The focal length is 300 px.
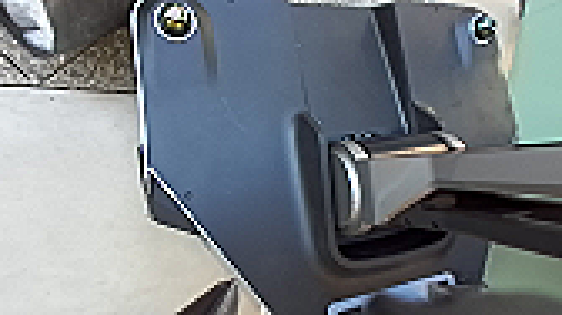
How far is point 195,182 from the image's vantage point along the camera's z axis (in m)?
0.401

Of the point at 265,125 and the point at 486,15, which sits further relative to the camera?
the point at 486,15

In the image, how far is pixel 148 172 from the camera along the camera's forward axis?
395mm

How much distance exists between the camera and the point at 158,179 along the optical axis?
392mm

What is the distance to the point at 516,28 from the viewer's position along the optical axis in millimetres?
1034

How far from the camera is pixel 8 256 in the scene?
609mm

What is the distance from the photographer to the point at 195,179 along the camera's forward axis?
0.401m

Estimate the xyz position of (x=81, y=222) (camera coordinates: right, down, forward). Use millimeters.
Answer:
(-423, 139, 644)

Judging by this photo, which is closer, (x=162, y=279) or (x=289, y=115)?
(x=289, y=115)

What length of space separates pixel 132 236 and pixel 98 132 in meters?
0.237

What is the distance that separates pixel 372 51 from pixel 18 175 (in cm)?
73.6

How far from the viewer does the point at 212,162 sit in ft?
1.340

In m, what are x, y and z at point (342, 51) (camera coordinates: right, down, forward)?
(0.109, -0.186, 0.533)

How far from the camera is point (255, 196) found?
1.363 feet

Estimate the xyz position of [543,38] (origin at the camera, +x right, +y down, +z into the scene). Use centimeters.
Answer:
(82.6, -37.5, 95.3)

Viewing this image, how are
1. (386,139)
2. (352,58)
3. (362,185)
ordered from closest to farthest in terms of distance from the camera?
(362,185) → (386,139) → (352,58)

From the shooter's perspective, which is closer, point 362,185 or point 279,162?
point 362,185

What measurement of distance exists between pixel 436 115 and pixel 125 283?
71.6 centimetres

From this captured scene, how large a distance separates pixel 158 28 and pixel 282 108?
0.199m

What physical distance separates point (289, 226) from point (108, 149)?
1.530 ft

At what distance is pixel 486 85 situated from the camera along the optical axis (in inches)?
22.43

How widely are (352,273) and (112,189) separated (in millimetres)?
532

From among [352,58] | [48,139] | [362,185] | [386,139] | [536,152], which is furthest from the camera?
[48,139]
